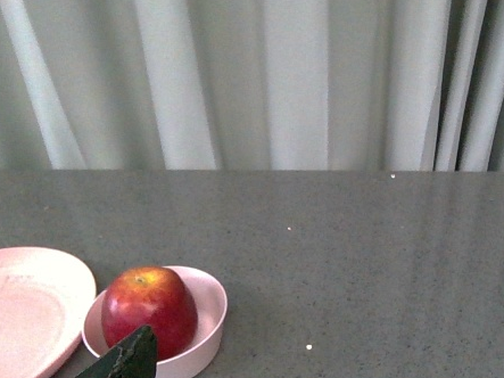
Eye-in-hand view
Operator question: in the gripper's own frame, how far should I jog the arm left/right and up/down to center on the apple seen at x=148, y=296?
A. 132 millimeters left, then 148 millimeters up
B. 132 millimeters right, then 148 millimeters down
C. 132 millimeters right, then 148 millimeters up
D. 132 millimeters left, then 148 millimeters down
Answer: D
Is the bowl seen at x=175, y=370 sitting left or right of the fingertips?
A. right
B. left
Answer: B
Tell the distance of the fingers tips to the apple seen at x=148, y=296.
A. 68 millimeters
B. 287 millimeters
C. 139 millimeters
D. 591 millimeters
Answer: B
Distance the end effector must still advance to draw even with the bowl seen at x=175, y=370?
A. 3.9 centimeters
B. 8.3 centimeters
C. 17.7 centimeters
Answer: C
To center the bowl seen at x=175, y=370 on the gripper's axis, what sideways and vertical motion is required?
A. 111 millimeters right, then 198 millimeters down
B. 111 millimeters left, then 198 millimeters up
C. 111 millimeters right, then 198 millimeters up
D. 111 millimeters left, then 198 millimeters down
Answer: D
